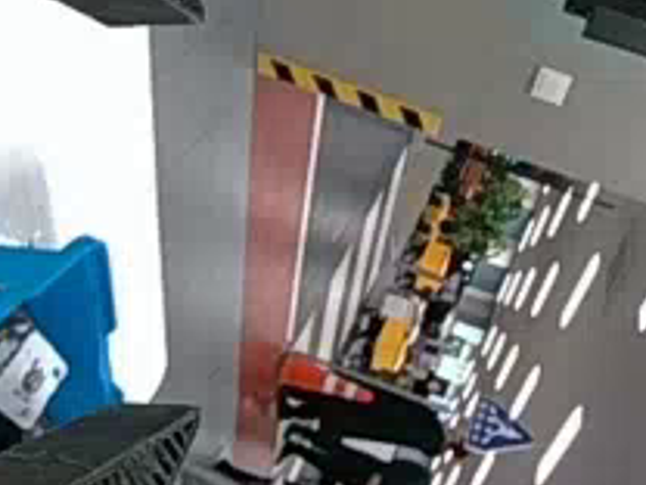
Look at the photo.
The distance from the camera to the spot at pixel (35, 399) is 58 centimetres.
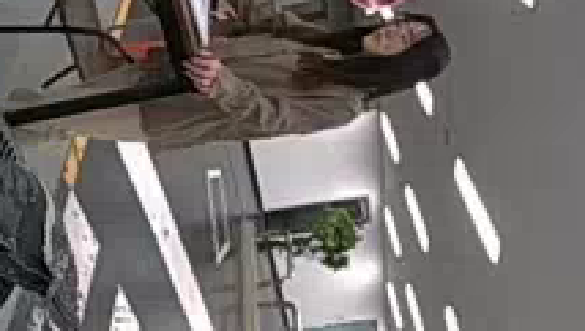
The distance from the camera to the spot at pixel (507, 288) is 542 centimetres.
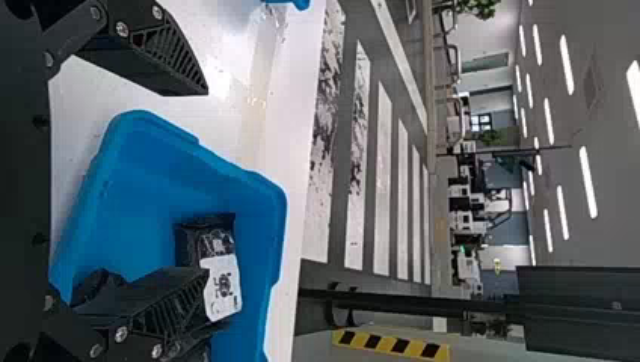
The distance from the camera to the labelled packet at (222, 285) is 37 centimetres.
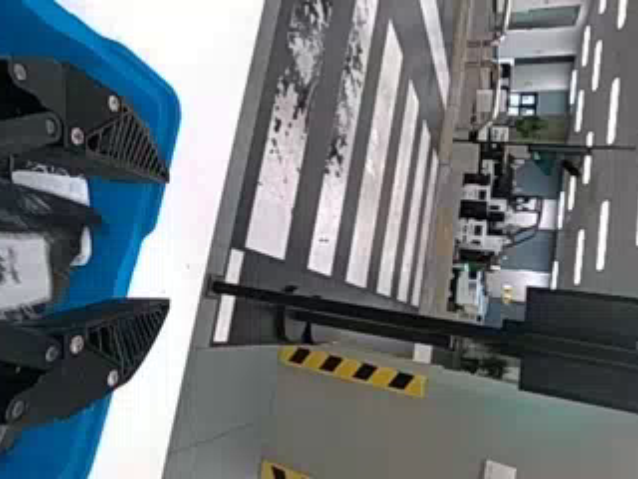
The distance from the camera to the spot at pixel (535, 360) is 136 centimetres.
